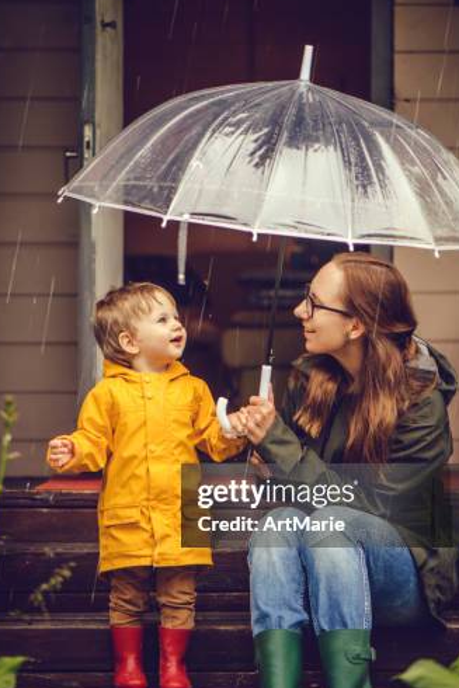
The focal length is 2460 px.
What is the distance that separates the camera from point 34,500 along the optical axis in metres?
7.94

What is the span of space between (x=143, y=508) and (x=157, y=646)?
456 millimetres

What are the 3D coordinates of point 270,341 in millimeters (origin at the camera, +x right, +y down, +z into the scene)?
(104, -5, 6277)

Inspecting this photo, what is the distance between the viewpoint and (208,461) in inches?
389

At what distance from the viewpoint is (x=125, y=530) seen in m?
6.69

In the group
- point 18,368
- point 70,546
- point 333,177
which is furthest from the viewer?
point 18,368

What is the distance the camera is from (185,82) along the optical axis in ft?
55.6

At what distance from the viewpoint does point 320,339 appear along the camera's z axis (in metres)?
6.63

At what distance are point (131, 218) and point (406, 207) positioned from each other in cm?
1138

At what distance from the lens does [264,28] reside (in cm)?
1701

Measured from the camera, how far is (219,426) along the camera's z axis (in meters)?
6.80

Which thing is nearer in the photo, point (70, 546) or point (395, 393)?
point (395, 393)

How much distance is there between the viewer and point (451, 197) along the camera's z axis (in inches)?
249

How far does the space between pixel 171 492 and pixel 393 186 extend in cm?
114

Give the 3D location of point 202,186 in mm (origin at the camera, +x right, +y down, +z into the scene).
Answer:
(-67, -395, 6162)

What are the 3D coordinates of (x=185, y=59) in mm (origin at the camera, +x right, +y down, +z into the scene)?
(-305, -1990, 17273)

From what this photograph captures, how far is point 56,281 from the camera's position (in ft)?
35.0

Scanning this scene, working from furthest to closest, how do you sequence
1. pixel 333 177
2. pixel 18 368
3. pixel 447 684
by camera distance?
pixel 18 368, pixel 333 177, pixel 447 684

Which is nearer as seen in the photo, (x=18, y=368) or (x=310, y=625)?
(x=310, y=625)

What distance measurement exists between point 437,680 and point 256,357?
845 centimetres

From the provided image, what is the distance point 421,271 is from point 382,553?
4122mm

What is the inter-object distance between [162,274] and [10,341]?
3.23 meters

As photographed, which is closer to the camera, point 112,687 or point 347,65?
point 112,687
